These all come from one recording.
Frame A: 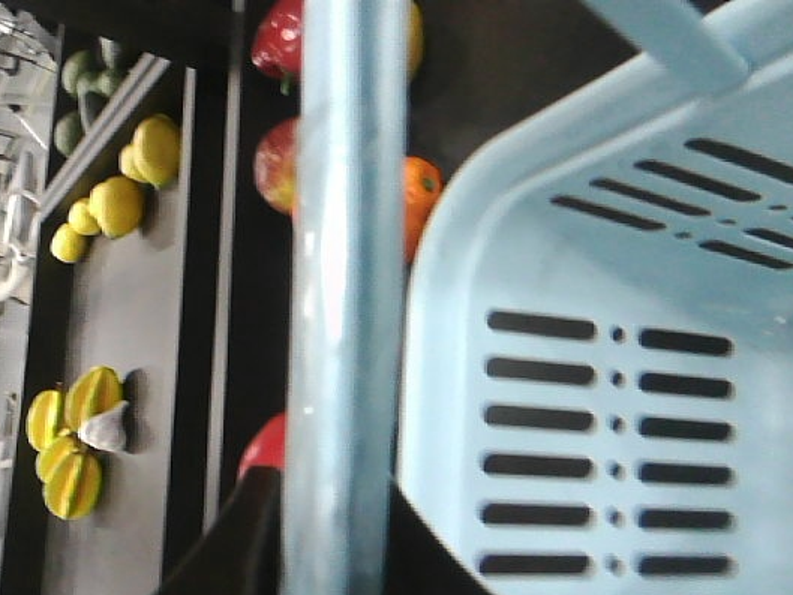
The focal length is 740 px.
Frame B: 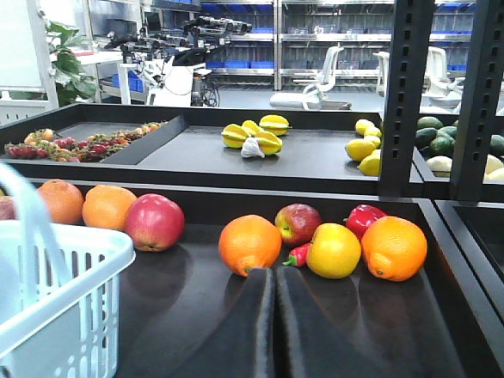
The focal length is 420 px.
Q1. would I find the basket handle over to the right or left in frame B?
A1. Left.

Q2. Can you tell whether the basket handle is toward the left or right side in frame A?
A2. Right.

